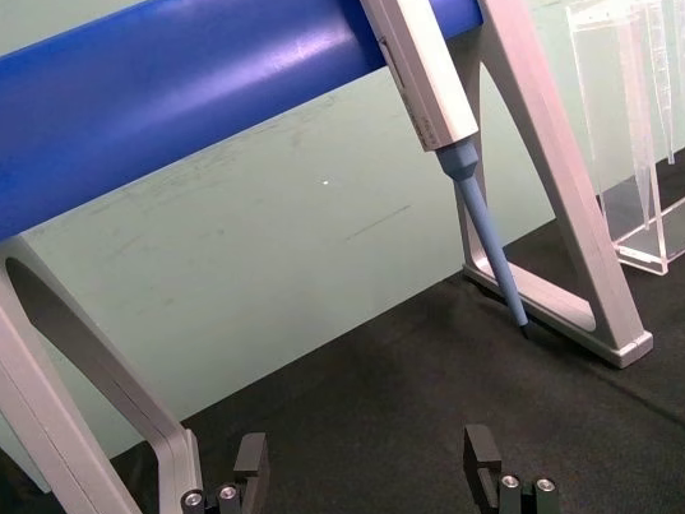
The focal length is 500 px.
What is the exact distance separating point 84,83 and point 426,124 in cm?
15.3

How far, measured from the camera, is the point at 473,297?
40.6 cm

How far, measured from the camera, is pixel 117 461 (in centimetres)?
40.1

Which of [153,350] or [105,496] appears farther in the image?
[153,350]

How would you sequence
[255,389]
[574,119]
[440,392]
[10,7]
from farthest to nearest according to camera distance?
[574,119]
[10,7]
[255,389]
[440,392]

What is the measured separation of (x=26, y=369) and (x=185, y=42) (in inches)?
6.27

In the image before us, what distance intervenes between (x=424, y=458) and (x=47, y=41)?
0.938 ft

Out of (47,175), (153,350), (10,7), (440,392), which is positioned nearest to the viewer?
(47,175)

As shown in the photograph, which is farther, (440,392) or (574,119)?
(574,119)

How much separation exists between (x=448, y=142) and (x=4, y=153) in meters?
0.194

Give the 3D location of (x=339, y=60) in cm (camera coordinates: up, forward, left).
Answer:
(9.5, 24.1, 0.1)

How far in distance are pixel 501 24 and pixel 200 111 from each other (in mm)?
155

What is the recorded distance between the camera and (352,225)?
29.60 inches

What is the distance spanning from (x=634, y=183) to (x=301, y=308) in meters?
0.519

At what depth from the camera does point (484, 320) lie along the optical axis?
37.8 cm

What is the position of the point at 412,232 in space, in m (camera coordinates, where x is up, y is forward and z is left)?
(0.038, 0.791, -0.110)

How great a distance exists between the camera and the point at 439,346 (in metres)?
0.373

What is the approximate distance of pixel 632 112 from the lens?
312 millimetres

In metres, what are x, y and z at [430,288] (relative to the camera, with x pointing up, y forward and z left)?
(-0.028, 0.444, -0.078)

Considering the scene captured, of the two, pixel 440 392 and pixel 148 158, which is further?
pixel 440 392

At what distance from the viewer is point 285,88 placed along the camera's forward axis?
9.43 inches

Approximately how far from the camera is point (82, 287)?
65.2 centimetres

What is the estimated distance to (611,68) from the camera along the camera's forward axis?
1.003 feet
